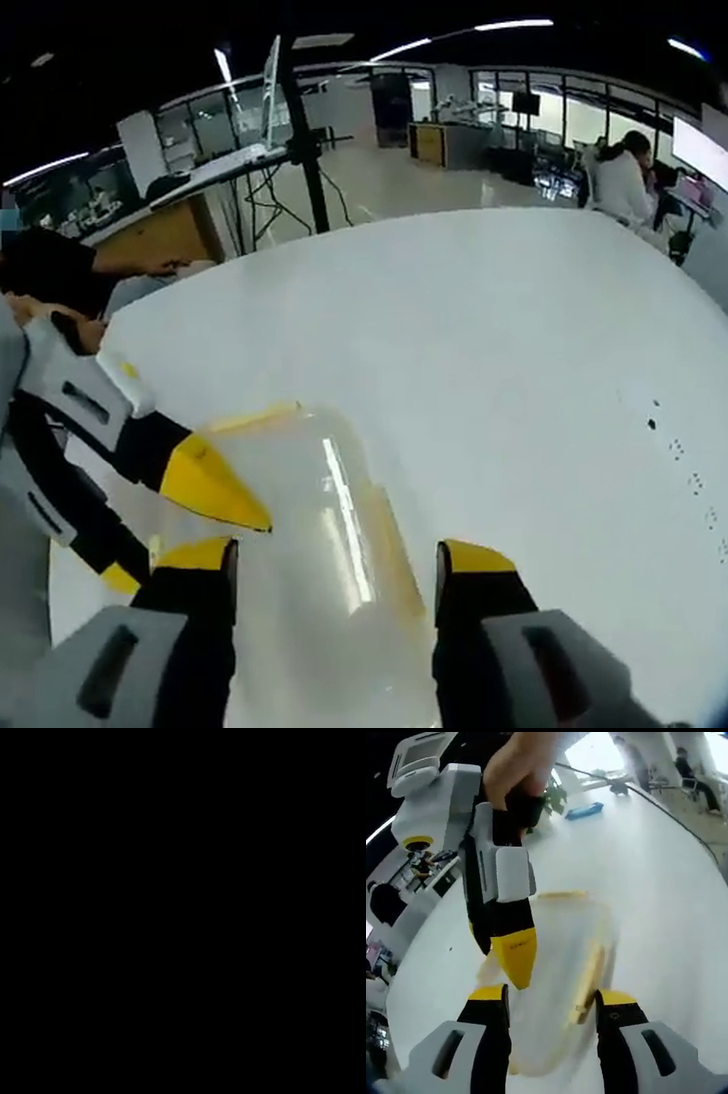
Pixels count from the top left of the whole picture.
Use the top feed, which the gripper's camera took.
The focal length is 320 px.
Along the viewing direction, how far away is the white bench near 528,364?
~26.8 cm
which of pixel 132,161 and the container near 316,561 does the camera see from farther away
pixel 132,161
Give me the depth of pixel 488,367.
~26.8 cm
